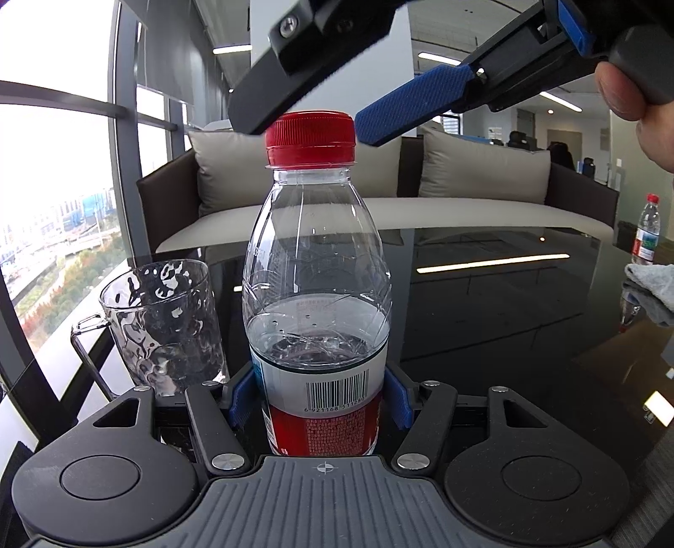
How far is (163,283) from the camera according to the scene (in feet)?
0.709

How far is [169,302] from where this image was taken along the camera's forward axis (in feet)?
0.536

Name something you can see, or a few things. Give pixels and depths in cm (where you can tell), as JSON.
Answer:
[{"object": "beige cushioned sofa", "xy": [485, 207], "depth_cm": 136.6}, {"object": "red cap", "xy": [311, 137], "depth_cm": 8.5}, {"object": "glass cup", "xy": [162, 327]}, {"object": "bottle", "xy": [316, 270], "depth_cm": 9.5}, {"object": "grey folded cloth", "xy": [651, 287]}, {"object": "glossy black table", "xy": [485, 321]}]

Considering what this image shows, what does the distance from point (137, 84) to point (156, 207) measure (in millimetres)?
1740

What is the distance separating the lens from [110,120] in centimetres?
152.3

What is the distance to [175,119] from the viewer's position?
2.913 m

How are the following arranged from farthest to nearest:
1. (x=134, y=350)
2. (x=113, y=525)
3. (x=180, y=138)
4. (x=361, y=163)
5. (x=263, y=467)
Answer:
(x=180, y=138), (x=361, y=163), (x=134, y=350), (x=263, y=467), (x=113, y=525)

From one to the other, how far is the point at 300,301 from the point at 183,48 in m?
3.891

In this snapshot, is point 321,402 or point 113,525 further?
point 321,402

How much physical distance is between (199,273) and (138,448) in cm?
15.8

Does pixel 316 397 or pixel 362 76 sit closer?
pixel 316 397

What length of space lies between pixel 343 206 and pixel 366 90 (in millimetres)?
1865

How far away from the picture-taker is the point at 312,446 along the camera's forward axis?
0.116m

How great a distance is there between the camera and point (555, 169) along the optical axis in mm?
1515

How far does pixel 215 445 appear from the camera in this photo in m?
0.069

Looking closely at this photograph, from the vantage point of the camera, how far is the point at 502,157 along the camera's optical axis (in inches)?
57.93

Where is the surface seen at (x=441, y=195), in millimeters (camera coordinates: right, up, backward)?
(626, 553, -1570)

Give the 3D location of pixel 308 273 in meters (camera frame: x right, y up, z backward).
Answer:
(-0.005, 0.007, -0.095)
